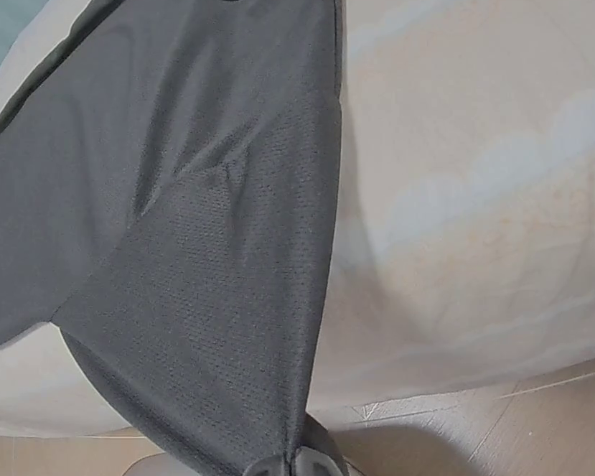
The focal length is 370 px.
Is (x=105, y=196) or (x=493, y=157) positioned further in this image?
(x=105, y=196)

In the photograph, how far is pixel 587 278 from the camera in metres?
0.111

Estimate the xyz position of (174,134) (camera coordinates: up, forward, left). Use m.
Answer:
(0.054, 0.186, 0.064)

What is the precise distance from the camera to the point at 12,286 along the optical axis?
0.258 meters

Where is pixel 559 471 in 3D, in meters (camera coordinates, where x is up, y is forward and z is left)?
(-0.265, 0.334, -0.311)

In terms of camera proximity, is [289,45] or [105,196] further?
[105,196]

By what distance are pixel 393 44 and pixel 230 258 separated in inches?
3.97

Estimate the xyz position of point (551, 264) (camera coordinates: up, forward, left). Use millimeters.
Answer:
(-8, 108, -83)

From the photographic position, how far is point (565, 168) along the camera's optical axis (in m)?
0.095

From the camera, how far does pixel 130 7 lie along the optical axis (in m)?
0.332

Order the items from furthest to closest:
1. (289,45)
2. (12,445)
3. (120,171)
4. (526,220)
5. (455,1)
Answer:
(12,445) > (120,171) > (289,45) > (455,1) > (526,220)

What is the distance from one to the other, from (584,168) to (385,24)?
92mm

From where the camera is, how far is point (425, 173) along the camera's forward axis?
11.3 centimetres

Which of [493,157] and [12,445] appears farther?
[12,445]

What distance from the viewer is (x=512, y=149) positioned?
10.1cm

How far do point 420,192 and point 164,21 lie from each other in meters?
0.253

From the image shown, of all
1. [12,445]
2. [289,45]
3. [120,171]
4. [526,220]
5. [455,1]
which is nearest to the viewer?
[526,220]

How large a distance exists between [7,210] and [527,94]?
1.390 ft

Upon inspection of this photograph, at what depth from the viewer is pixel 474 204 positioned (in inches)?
4.19

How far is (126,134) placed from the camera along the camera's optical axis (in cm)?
22.5

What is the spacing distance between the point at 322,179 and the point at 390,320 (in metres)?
0.058

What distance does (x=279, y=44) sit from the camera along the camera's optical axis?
0.167 meters
